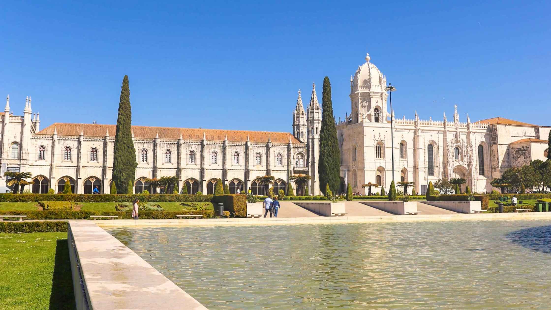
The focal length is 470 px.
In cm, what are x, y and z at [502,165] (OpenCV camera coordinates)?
(3546, 163, 7388)

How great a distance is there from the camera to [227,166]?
213 feet

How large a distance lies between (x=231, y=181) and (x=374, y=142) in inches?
830

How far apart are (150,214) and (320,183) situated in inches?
1373

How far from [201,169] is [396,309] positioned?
57.5m

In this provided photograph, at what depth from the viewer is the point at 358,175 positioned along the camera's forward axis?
6750 cm

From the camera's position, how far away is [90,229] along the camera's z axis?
46.4ft

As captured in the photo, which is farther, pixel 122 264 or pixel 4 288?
pixel 4 288

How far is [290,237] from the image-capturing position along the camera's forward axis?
18953mm

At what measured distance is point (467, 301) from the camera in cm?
827

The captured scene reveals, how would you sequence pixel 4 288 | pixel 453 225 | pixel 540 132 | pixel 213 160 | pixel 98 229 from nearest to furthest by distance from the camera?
pixel 4 288 → pixel 98 229 → pixel 453 225 → pixel 213 160 → pixel 540 132

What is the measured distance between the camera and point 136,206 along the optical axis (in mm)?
26406

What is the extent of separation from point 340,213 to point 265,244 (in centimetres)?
1757

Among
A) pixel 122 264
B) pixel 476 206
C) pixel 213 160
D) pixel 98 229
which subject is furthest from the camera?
pixel 213 160

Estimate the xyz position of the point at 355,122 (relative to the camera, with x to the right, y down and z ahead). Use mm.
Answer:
(12251, -4972, 72188)

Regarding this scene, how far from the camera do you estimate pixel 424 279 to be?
1021 centimetres

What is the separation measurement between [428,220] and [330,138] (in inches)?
1224

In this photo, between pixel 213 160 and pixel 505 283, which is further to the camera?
pixel 213 160

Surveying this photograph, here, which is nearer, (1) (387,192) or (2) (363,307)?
(2) (363,307)

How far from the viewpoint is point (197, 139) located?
218 ft

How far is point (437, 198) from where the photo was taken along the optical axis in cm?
4525

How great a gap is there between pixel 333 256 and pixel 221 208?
17.5m

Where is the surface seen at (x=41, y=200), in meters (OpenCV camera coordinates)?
(-18.57, 3.60, 37.50)
